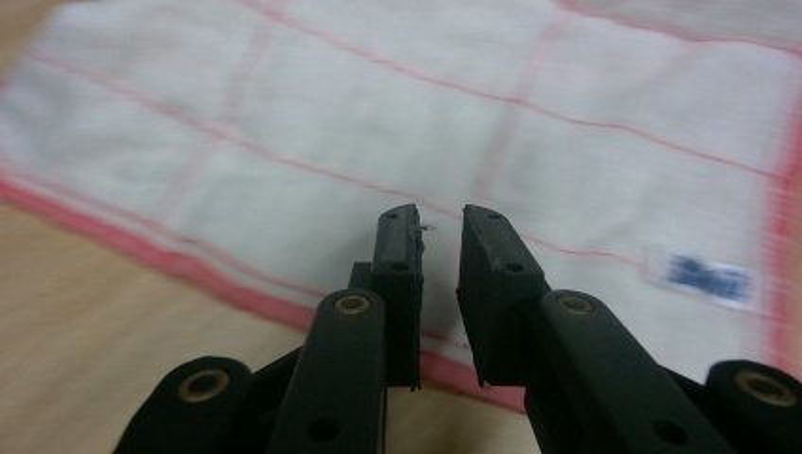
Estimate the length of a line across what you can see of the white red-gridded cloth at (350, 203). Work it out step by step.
Real size ≈ 25.3 cm
Opposite edges: (14, 203), (791, 203)
Apparent size = 791 − 14 = 777 px
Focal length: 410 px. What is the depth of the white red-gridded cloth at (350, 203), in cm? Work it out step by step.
Distance = focal length × real size / apparent size = 410 × 25.3 / 777 = 13.4 cm
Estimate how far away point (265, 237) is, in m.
0.128
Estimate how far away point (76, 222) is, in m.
0.131
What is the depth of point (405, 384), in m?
0.079
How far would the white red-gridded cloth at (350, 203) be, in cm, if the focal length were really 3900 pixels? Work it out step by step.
Distance = focal length × real size / apparent size = 3900 × 25.3 / 777 = 127.0 cm
